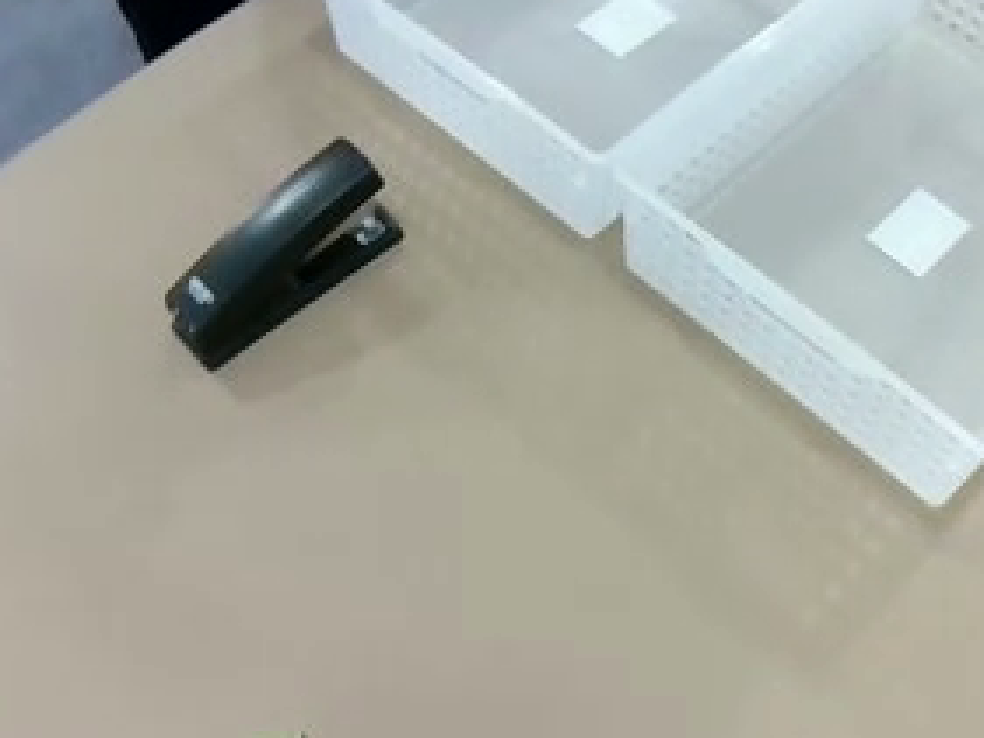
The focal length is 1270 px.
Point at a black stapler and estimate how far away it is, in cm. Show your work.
Pixel: (306, 239)
Edges: (184, 337), (381, 180)
Span in the image = √((381 − 184)² + (337 − 180)²) = 252 px
Real span ≈ 11.6 cm
Depth = focal length × real span ÷ span in the image = 1270 × 11.6 ÷ 252 = 58.5 cm
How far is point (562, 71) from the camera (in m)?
0.687
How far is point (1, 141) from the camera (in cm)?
181.6
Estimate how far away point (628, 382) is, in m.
0.589
